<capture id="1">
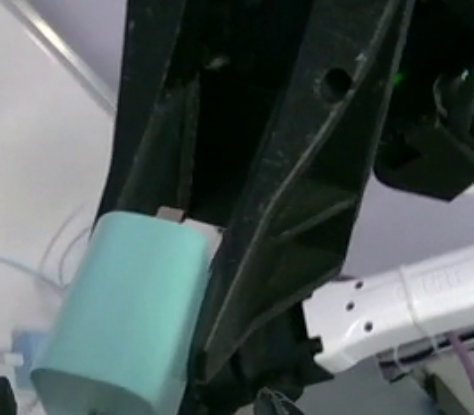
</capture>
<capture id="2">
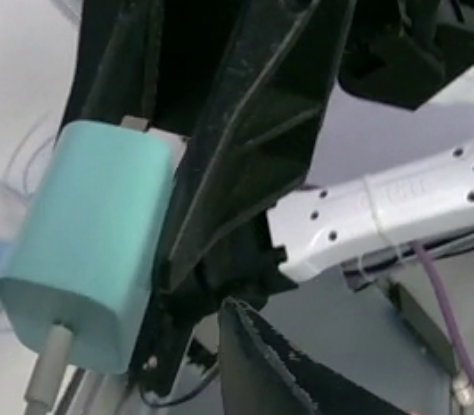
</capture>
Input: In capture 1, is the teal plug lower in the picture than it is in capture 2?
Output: yes
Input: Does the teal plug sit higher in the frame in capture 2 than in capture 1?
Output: yes
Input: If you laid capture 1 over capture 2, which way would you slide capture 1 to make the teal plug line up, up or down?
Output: up
